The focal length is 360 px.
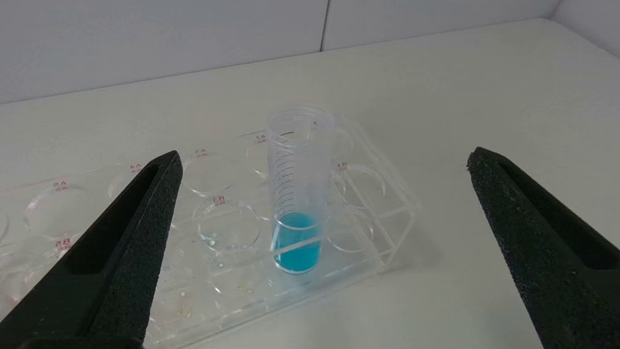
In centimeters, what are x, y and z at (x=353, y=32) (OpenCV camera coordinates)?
(5.3, -17.2, 44.2)

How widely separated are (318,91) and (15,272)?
0.989ft

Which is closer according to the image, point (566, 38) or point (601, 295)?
point (601, 295)

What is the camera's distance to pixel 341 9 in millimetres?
407

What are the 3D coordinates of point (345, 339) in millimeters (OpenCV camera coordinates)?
(23, 105, 232)

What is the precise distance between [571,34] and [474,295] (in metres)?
0.522

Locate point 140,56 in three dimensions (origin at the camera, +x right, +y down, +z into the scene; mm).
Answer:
(-164, -113, 343)

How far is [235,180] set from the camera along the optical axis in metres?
0.299

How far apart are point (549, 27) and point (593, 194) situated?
0.356m

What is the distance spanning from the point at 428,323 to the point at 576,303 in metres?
0.192

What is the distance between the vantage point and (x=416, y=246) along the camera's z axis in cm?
28.5

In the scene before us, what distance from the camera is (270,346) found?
223 millimetres

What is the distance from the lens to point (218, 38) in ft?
1.203

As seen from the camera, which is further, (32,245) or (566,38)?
(566,38)

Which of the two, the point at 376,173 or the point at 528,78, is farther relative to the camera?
the point at 528,78

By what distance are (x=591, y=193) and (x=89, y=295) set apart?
420 millimetres

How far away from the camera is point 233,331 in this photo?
225 mm

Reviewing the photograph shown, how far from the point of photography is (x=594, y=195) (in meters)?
0.350

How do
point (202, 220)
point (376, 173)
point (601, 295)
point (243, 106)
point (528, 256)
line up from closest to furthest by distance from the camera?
point (601, 295) < point (528, 256) < point (202, 220) < point (376, 173) < point (243, 106)

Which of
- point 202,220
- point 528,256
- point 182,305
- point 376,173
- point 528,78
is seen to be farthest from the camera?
point 528,78

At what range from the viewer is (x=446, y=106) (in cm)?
40.9

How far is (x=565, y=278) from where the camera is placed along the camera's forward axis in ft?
0.247

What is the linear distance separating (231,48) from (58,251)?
0.250 meters
